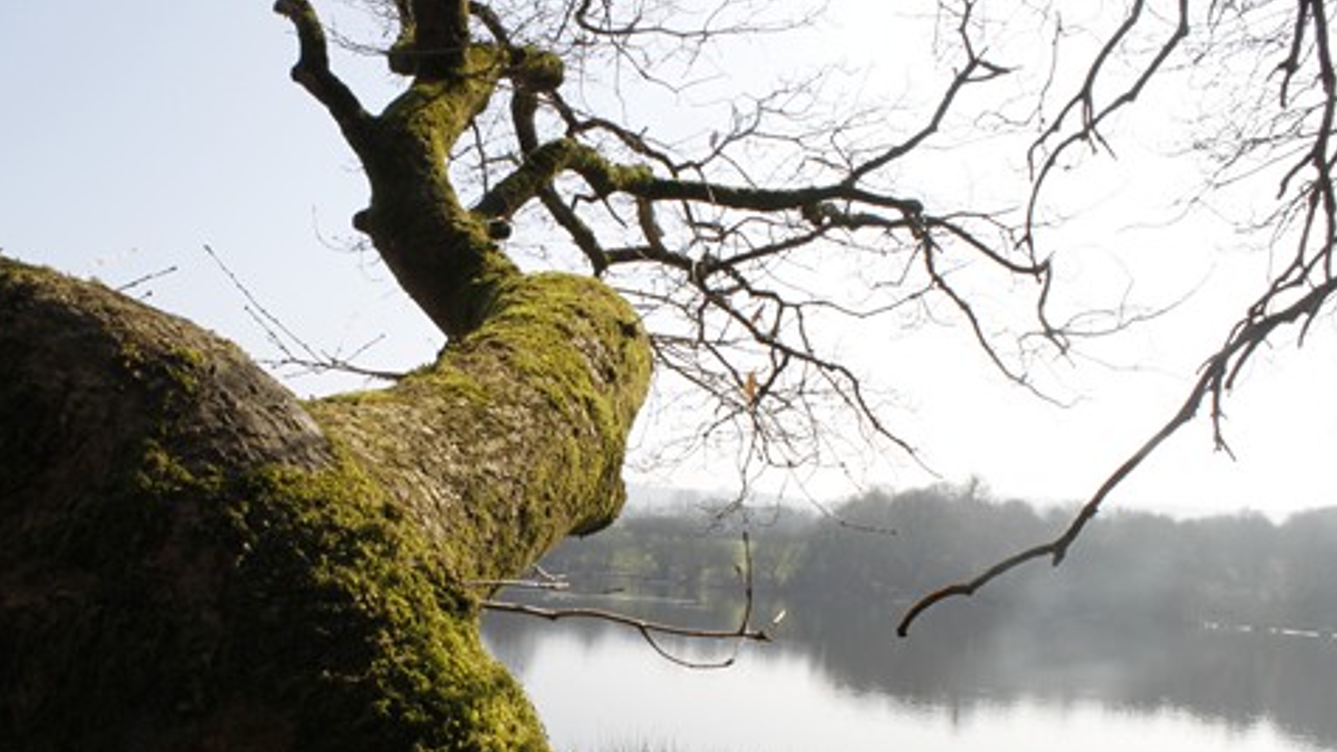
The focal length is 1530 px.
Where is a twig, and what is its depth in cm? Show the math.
Pixel: (660, 626)
Edges: (482, 606), (778, 618)
Size in the image = sqrt((778 - 482)^2 + (618 - 606)^2) = 296 px
Actual size: about 45.0 cm
Distance from the camera = focal length * actual size / size in the image = 1530 * 45.0 / 296 = 232.6 cm
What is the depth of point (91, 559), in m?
1.96
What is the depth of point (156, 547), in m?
1.96
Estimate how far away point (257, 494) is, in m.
2.01
